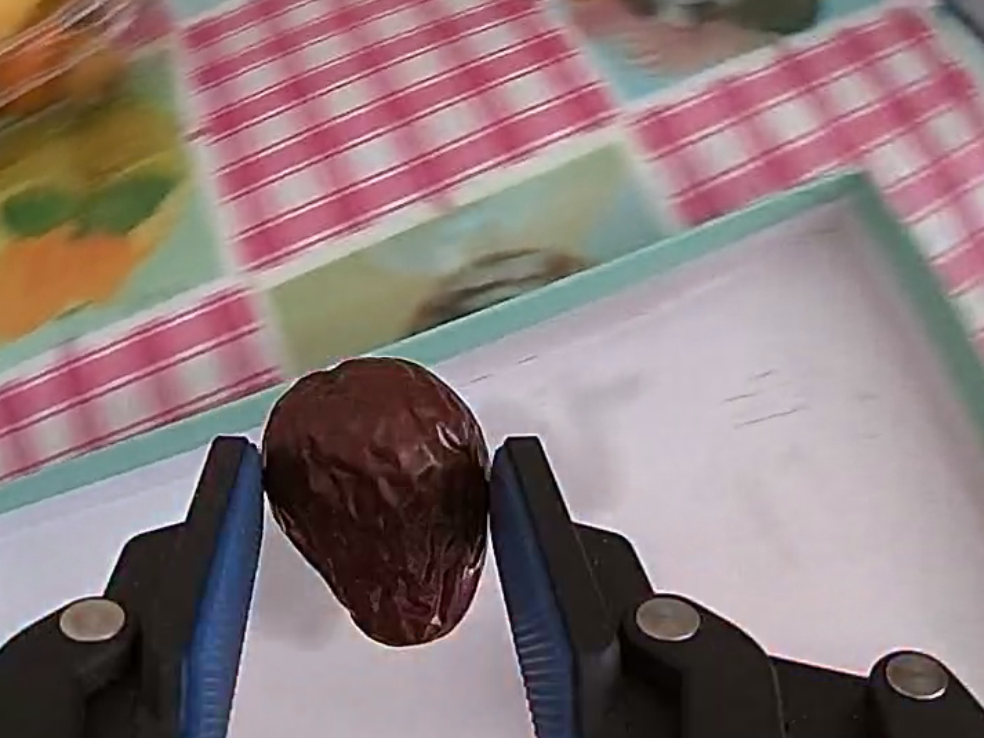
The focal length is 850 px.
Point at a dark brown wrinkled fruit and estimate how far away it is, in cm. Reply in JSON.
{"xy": [374, 457], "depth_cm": 11.0}
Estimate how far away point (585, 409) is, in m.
0.214
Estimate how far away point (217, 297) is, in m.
0.248
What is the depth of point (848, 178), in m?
0.199
